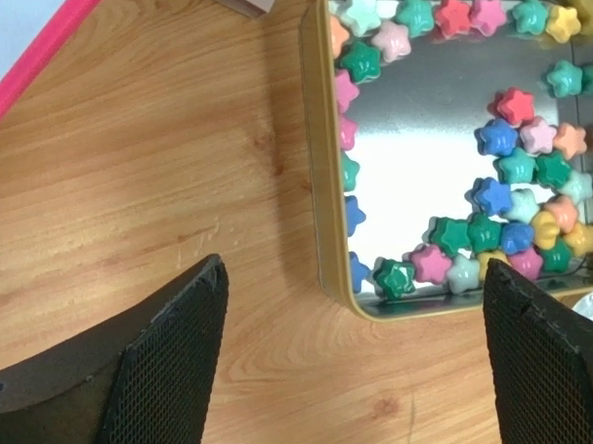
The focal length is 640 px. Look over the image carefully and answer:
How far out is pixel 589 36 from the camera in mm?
381

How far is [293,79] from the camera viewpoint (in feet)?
1.205

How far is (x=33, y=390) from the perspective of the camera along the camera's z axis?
77mm

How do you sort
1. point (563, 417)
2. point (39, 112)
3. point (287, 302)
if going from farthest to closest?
point (287, 302)
point (39, 112)
point (563, 417)

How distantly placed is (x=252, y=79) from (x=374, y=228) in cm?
11.2

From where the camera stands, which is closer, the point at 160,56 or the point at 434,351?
the point at 160,56

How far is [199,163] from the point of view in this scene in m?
0.358

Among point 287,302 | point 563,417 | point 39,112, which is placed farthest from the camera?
point 287,302

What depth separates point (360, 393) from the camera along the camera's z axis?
0.382m

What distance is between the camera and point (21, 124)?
1.114 ft

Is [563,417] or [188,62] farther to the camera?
[188,62]

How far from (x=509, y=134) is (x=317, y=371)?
0.606ft

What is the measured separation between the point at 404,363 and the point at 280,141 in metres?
0.154

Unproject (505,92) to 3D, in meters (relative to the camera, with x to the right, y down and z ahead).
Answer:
(0.133, -0.083, 0.390)

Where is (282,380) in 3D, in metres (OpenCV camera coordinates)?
(-0.007, 0.091, 0.372)

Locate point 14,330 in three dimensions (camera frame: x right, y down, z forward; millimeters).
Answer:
(-144, 55, 343)

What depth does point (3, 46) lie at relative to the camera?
0.620ft

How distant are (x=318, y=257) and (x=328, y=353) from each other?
0.058 meters

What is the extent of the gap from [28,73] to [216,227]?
0.594 ft

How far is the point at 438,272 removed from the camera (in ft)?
1.214

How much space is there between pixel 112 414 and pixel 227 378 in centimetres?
29.1

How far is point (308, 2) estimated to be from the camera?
1.203ft

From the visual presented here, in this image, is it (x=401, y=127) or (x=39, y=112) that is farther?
(x=401, y=127)
